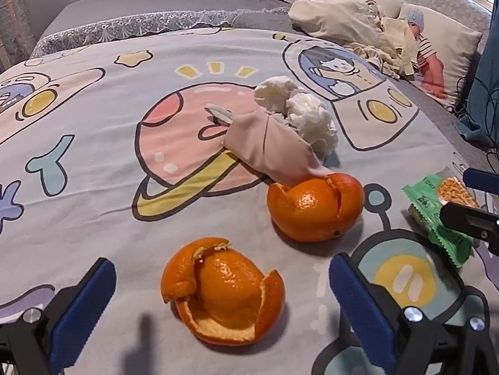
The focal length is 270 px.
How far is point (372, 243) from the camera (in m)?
0.17
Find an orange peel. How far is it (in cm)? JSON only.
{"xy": [225, 299], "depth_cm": 11.7}
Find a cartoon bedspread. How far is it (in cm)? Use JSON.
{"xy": [90, 152], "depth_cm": 20.5}
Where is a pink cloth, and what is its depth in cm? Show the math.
Position in the image: (266, 144)
Opposite edges: (265, 174), (293, 129)
Size in the image = sqrt((293 - 265)^2 + (174 - 129)^2) = 53 px
Physical size ≈ 3.9 cm
Distance from the camera = focal length * physical size / size in the image = 270 * 3.9 / 53 = 19.9 cm
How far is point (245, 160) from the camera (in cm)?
20.3
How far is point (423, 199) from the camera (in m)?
0.16
